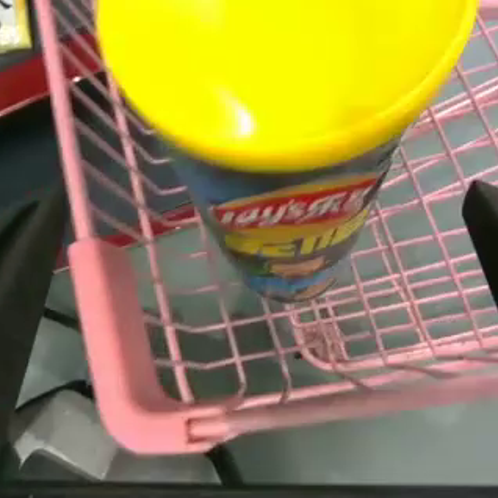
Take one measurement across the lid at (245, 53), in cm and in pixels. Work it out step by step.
Actual size ≈ 5.7 cm
Endpoints: (104, 53), (459, 53)
Size in pixels = 459 - 104 = 355 px
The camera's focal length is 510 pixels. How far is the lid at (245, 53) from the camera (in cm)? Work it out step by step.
Depth = focal length · actual size / size in pixels = 510 · 5.7 / 355 = 8.2 cm
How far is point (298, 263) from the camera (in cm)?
17.3
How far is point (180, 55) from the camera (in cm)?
8.4
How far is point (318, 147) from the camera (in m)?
0.080
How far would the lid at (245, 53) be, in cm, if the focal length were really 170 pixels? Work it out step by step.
Depth = focal length · actual size / size in pixels = 170 · 5.7 / 355 = 2.7 cm
